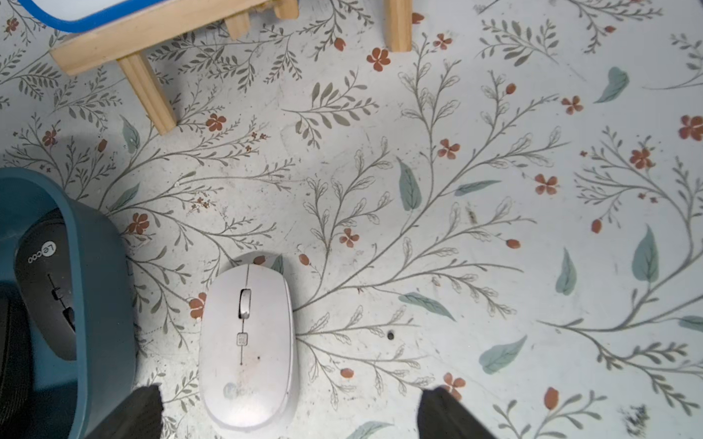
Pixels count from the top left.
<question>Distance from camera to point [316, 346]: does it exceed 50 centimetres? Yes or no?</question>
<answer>no</answer>
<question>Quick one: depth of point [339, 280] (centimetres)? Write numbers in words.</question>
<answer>twenty-two centimetres</answer>
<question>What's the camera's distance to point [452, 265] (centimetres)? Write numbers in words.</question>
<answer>twenty-three centimetres</answer>
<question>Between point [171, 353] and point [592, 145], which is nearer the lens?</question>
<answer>point [171, 353]</answer>
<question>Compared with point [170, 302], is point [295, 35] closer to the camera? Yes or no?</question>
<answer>no</answer>
